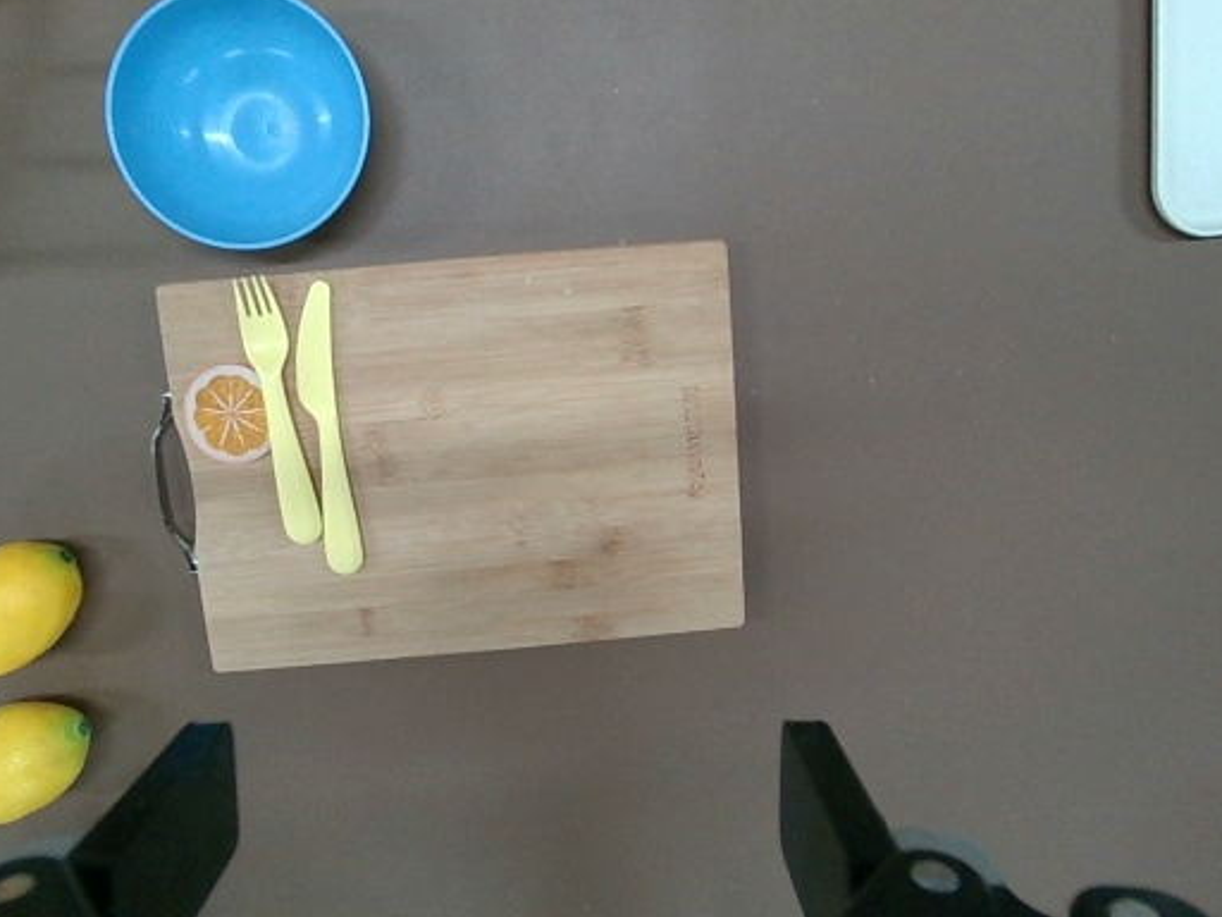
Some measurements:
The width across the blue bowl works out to 0.133m.
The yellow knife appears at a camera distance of 0.530m.
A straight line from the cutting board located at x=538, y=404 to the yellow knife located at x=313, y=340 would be 0.134m long.
